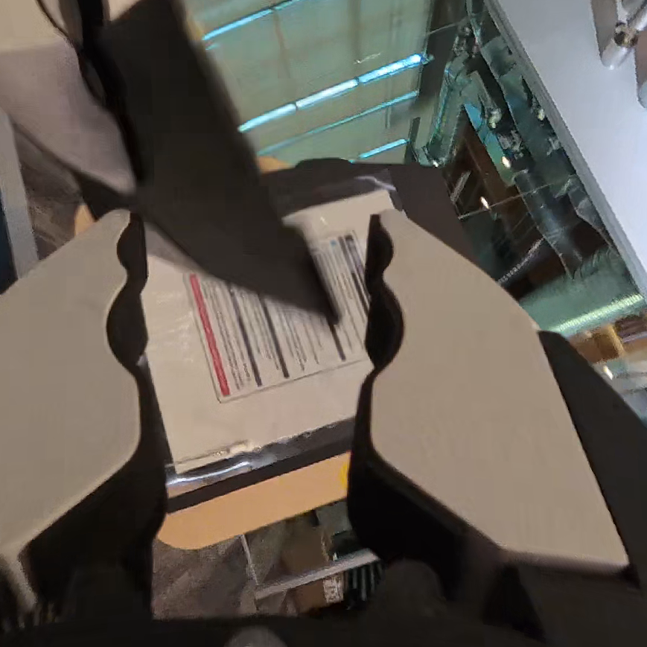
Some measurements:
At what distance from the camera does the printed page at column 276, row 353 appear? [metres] About 0.563 metres
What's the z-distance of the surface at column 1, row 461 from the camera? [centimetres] About 7.1 centimetres
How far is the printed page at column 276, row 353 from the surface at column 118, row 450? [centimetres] About 49.0 centimetres
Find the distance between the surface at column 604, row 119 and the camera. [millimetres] About 2908 millimetres
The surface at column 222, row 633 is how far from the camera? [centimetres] About 5.6 centimetres
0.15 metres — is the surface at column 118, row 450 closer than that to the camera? Yes
